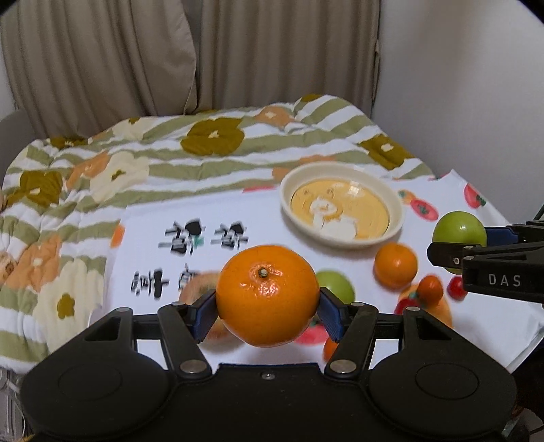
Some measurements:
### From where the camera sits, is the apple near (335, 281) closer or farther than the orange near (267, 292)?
Farther

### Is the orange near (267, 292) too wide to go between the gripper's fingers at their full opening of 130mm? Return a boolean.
False

